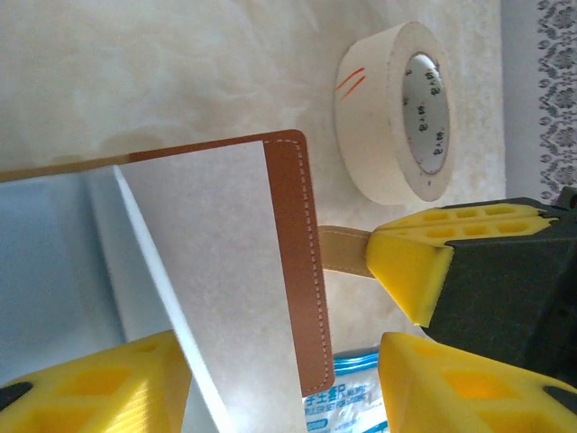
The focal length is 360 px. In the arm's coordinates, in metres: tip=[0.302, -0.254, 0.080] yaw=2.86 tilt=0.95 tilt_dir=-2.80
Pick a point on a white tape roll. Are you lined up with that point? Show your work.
White tape roll: at (397, 113)
Going straight down, the gripper lands at: (160, 311)
Offset right in the image ≈ 0.121 m
Offset up in the image ≈ 0.101 m
Image right, in the arm's axes = (cos(yaw), sin(yaw)) = (cos(2.86), sin(2.86)) = (-0.961, 0.278)
Image up, in the arm's axes = (-sin(yaw), cos(yaw)) = (-0.278, -0.961)
Move = offset right × image right + offset up × image up = 0.121 × (-0.961, 0.278) + 0.101 × (-0.278, -0.961) = (-0.144, -0.063) m
New position = tip + move = (0.302, -0.254) + (-0.144, -0.063) = (0.158, -0.317) m
Length of the move = √((-0.144)² + (-0.063)²) = 0.157 m
Lined up (within 0.02 m)? 0.157 ≥ 0.02, so no
